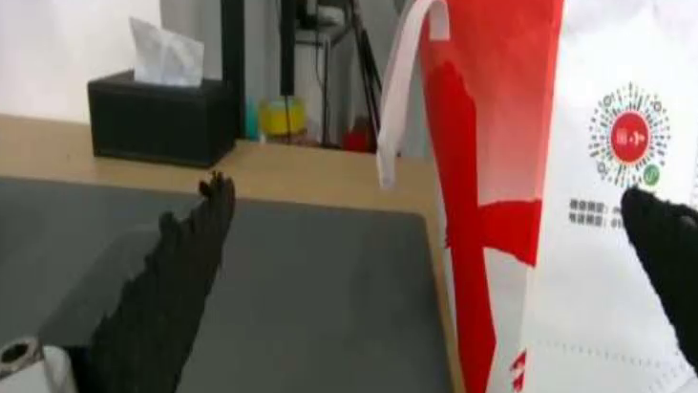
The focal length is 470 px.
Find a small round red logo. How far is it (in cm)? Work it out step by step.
Pixel: (631, 129)
Opposite edges: (610, 138), (648, 138)
Size in the image = 648 − 610 = 38 px
Physical size ≈ 2.1 cm
Depth = focal length × physical size ÷ size in the image = 470 × 2.1 ÷ 38 = 26.0 cm
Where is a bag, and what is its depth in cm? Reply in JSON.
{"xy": [577, 10], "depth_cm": 25.5}
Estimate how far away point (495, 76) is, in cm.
28.5
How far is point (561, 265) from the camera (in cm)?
27.6
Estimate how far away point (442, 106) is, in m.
0.332
